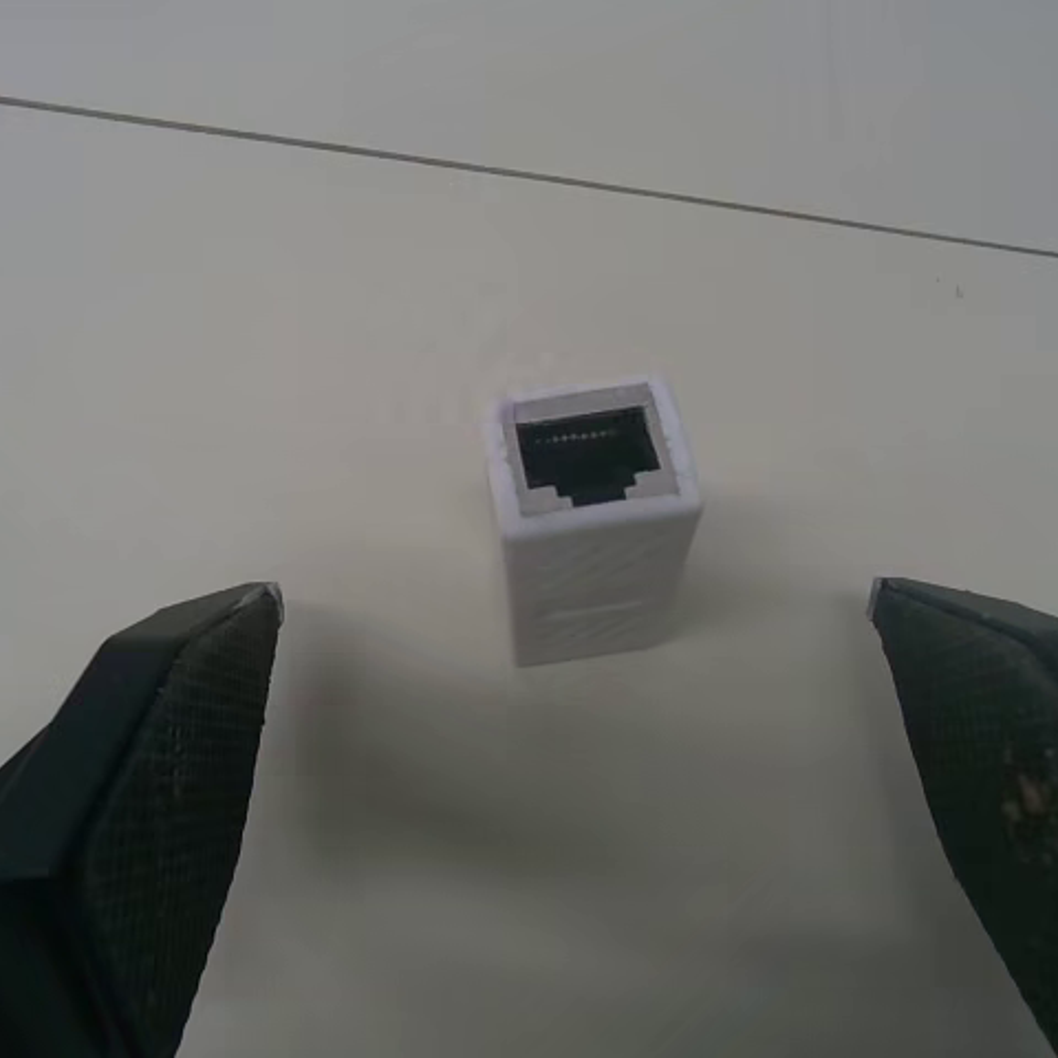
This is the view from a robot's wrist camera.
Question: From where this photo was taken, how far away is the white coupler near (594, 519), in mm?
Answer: 89 mm.

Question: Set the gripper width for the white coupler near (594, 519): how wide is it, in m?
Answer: 0.021 m.

